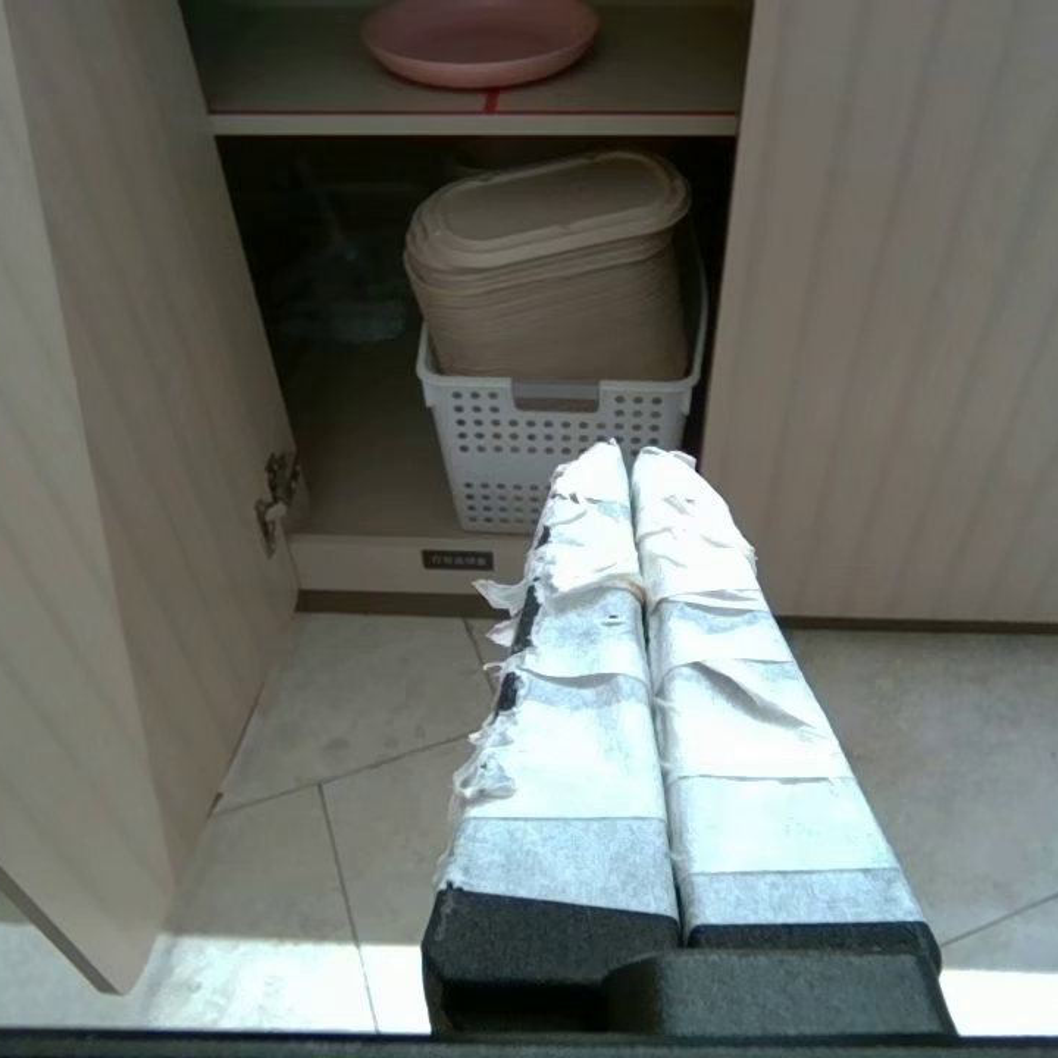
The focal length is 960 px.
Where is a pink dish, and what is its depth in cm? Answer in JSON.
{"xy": [481, 41], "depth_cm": 81.0}
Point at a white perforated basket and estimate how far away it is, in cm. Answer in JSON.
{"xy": [553, 425], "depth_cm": 86.9}
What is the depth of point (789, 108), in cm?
59.1
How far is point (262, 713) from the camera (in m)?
0.913
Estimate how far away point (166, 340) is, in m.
0.660
